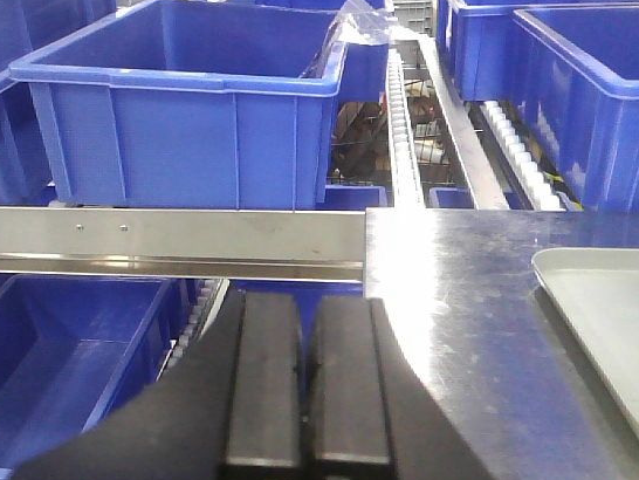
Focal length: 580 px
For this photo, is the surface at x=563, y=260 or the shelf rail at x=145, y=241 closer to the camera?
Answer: the surface at x=563, y=260
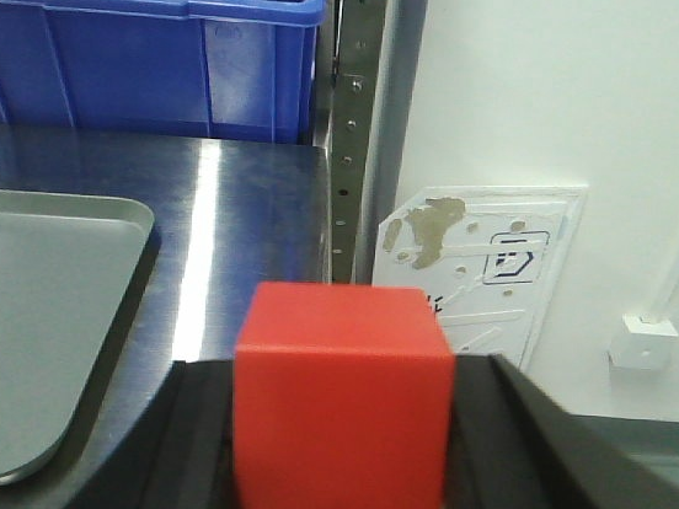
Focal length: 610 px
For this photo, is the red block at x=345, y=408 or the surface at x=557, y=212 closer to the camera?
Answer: the red block at x=345, y=408
